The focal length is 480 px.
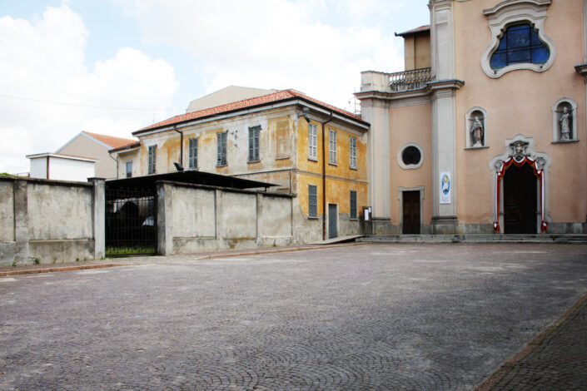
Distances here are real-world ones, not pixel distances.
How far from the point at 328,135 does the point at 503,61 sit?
1019 cm

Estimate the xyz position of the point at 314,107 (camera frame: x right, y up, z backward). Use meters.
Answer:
(1.02, 4.32, -23.50)

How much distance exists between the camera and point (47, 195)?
43.3 feet

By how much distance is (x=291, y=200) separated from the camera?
22391 millimetres

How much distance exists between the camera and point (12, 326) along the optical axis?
5.28 m

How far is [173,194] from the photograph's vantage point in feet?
53.5

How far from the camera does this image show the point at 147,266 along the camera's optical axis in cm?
1257

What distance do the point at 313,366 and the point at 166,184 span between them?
13.0m

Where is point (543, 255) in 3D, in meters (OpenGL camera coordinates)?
(7.51, -1.82, -14.39)

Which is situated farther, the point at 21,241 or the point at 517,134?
the point at 517,134

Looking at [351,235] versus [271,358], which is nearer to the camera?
[271,358]

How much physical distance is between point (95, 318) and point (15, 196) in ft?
27.4

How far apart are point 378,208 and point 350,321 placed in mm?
23479

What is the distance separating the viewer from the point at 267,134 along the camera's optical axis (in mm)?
23594

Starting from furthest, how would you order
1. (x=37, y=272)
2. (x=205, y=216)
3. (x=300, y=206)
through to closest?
(x=300, y=206)
(x=205, y=216)
(x=37, y=272)

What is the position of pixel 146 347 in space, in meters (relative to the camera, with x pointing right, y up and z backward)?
(-1.35, -1.40, -4.39)

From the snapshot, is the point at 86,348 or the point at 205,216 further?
the point at 205,216

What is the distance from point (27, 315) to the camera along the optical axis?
5.86m

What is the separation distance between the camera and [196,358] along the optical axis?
4.04 meters

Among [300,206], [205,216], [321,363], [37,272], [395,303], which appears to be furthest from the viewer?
[300,206]

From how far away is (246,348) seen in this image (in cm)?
433

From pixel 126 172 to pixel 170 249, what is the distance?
770 inches

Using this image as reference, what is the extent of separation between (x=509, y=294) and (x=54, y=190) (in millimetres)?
11802
